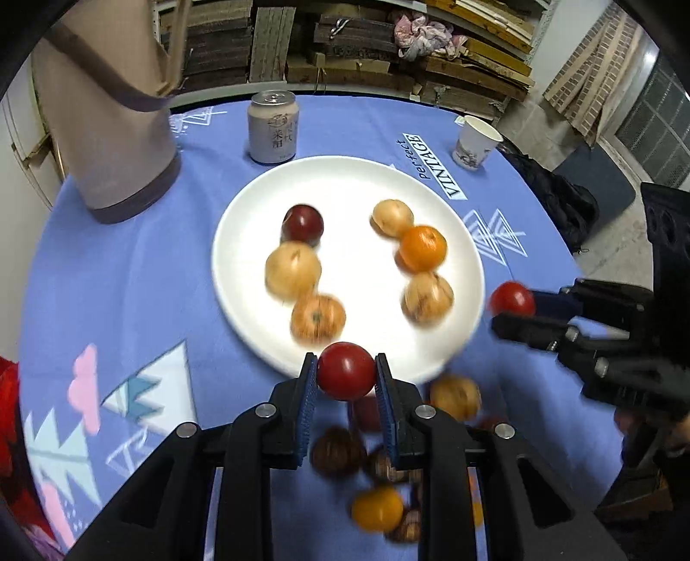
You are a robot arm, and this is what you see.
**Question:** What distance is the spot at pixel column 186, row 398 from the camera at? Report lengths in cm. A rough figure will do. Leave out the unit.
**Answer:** 18

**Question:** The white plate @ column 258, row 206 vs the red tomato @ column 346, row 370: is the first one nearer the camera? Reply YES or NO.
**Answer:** NO

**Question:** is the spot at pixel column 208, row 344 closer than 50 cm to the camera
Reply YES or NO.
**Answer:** YES

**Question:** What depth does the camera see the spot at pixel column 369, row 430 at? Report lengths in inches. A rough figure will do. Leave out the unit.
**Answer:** 7

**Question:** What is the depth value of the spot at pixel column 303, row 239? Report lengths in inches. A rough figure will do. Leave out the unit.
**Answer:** 9

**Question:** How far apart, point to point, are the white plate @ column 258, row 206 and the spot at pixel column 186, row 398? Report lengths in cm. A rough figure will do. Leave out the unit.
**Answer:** 19

